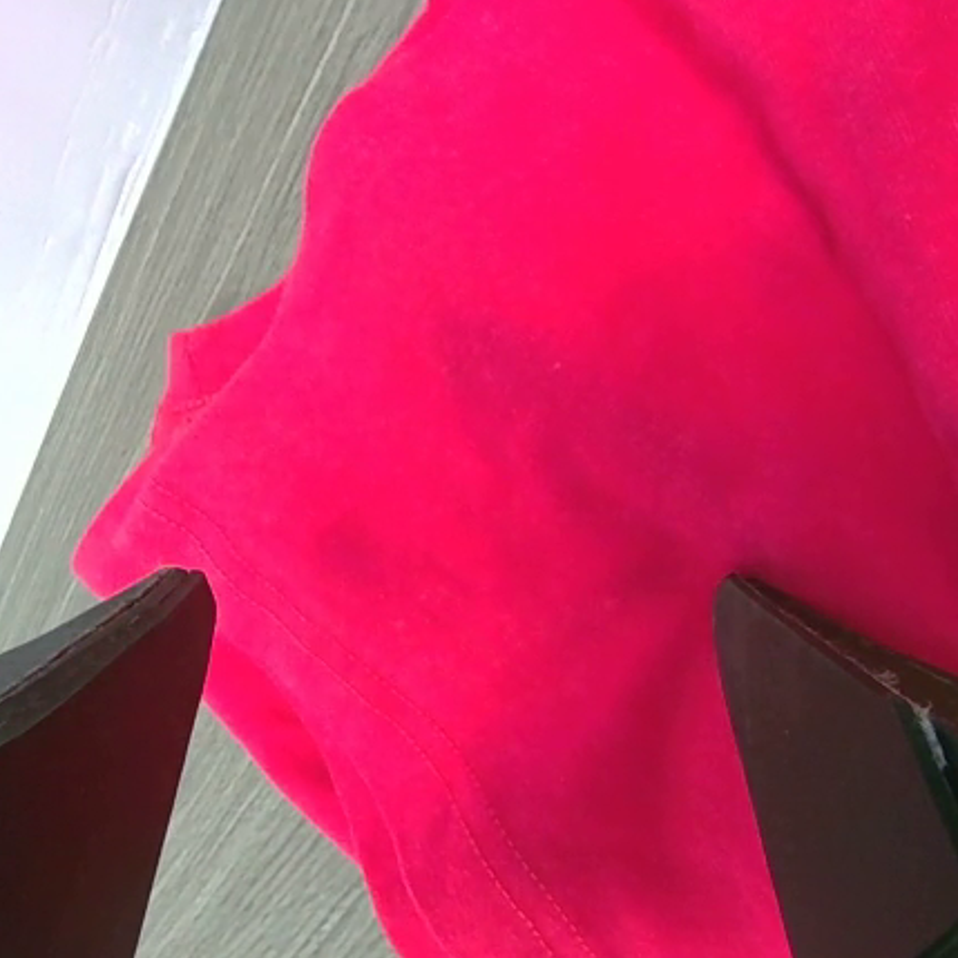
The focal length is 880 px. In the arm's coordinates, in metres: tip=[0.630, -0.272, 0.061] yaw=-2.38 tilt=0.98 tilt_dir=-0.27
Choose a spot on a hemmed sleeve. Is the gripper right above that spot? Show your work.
Hemmed sleeve: pixel (503, 682)
Going straight down, the gripper lands at: (527, 574)
Gap right in the picture ~ -0.006 m
Gap up in the picture ~ -0.022 m
Picture right, in the arm's axes = (cos(yaw), sin(yaw)) = (cos(-2.38), sin(-2.38)) = (-0.724, -0.690)
Picture up, in the arm's axes = (-sin(yaw), cos(yaw)) = (0.690, -0.724)
Move = gap right * picture right + gap up * picture up = -0.006 * (-0.724, -0.690) + (-0.022) * (0.690, -0.724) = (-0.011, 0.020) m
Goal = tip + move = (0.630, -0.272) + (-0.011, 0.020) = (0.619, -0.252) m
Length of the move = sqrt((-0.011)**2 + 0.020**2) = 0.023 m
Lined up (within 0.02 m)? 0.023 >= 0.02, so no
